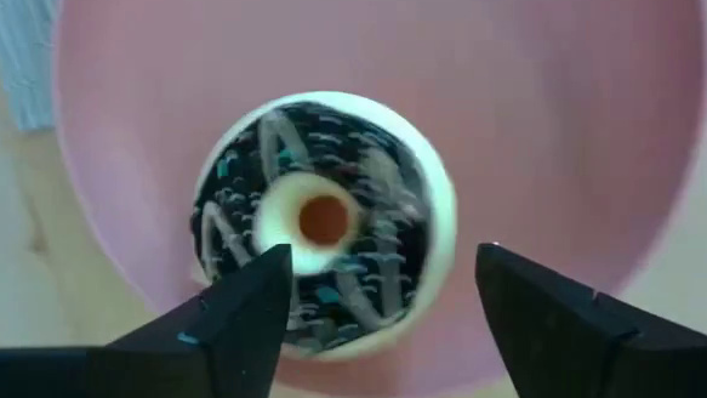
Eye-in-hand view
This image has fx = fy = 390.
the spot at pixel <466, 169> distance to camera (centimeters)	14.3
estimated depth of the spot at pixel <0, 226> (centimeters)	16.8
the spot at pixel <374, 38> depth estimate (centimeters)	14.0
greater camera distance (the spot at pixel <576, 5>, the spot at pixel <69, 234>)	spot at pixel <69, 234>
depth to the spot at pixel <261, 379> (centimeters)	8.0
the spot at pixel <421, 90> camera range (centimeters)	14.1
